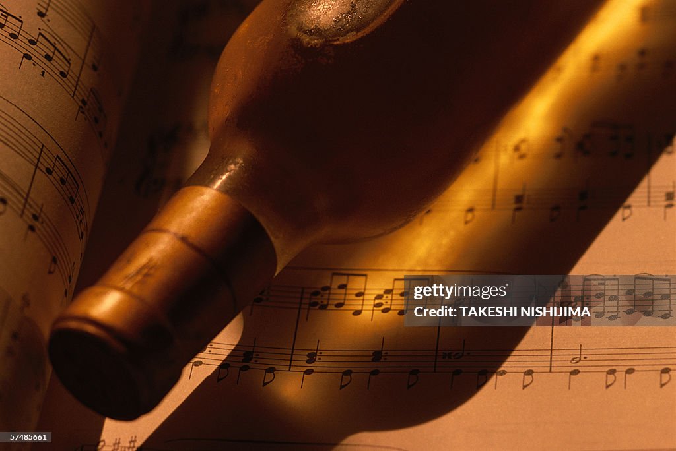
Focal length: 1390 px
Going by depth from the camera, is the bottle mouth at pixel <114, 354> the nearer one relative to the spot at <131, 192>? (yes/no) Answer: yes
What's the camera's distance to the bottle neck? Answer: Approximately 31.0 centimetres.
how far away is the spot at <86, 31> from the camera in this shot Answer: Looks like 39.2 centimetres.
